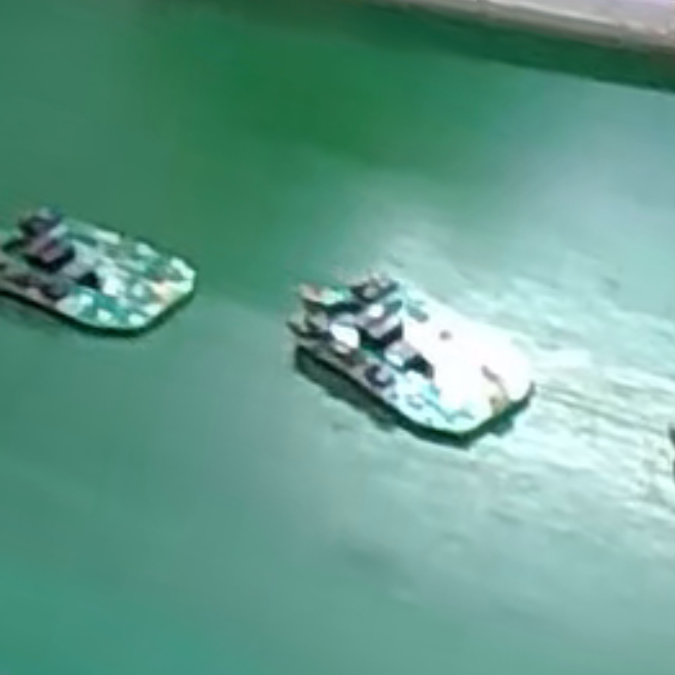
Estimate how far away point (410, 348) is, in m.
0.596
